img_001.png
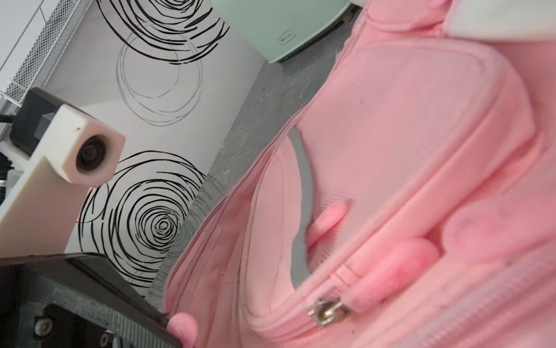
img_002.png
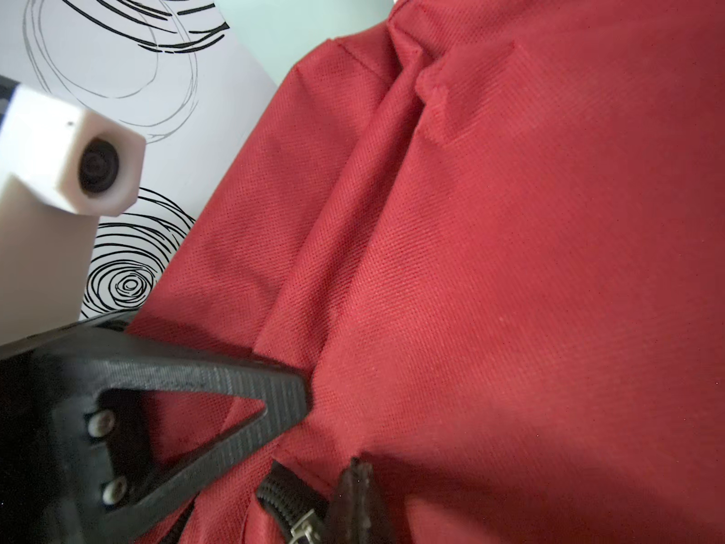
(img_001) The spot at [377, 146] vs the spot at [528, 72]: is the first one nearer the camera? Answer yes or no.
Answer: No.
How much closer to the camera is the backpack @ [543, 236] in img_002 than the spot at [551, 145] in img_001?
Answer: 3.2 cm.
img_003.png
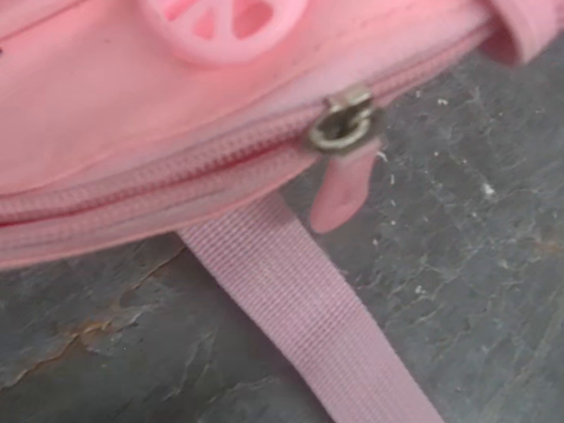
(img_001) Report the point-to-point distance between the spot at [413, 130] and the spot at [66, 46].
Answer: Approximately 64.8 cm.
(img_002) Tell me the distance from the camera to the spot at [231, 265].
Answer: Approximately 11.5 cm.
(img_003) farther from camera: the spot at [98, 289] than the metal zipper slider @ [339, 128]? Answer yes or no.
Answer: Yes.
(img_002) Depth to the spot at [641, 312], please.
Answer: Approximately 6.3 cm.
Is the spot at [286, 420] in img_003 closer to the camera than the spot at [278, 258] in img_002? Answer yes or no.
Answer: No.
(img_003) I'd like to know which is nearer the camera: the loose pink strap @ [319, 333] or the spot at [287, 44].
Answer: The spot at [287, 44].
